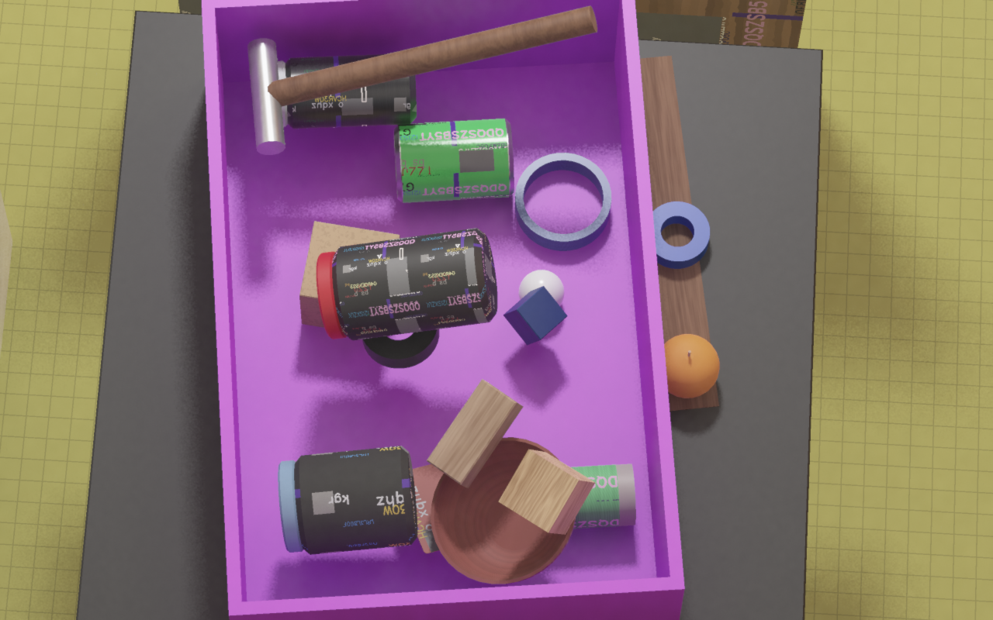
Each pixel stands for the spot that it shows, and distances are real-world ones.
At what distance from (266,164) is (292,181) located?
0.099ft

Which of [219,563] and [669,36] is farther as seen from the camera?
[669,36]

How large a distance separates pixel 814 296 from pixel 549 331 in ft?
0.878

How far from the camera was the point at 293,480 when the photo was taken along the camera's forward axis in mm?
3896

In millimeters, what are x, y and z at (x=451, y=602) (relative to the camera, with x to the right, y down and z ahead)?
(-39, 257, 3816)

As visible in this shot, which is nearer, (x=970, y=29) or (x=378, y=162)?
(x=378, y=162)

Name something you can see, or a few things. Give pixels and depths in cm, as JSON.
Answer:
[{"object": "bowl", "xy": [490, 525], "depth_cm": 396.3}, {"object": "hammer", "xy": [391, 67], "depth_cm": 400.7}]

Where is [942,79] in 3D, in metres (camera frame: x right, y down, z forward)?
(0.502, -0.259, 4.896)

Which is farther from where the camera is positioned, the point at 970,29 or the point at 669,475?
the point at 970,29

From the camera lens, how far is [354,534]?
12.765 feet

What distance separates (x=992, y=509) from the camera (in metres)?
4.709

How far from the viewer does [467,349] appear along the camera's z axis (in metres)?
4.083

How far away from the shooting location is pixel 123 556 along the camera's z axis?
400.7cm

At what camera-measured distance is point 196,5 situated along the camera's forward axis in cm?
481.3

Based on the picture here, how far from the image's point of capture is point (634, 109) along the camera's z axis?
3.992 m

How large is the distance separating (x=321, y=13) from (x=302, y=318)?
285 millimetres

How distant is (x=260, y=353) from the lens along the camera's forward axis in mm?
4079

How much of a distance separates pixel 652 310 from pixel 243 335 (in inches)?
16.25
